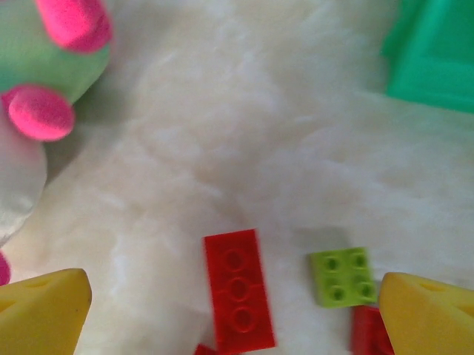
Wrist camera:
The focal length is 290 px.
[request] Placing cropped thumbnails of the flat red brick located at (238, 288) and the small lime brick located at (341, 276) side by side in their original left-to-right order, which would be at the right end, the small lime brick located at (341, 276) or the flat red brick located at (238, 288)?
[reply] The small lime brick.
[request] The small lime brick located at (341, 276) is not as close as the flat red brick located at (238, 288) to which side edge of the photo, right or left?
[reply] Left.
